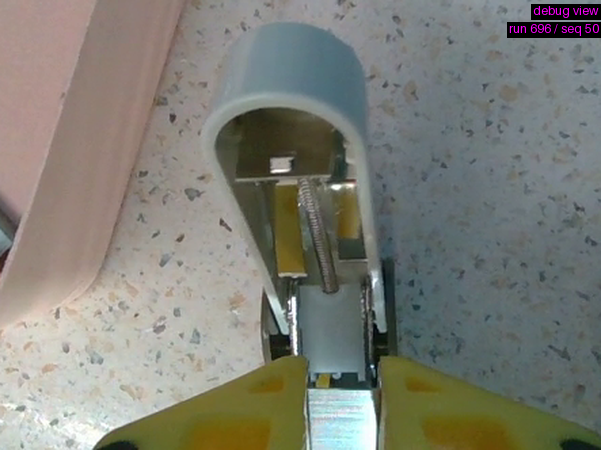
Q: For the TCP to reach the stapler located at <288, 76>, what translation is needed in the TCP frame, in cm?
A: The move is 0.7 centimetres left, 5.6 centimetres up and 0.5 centimetres back.
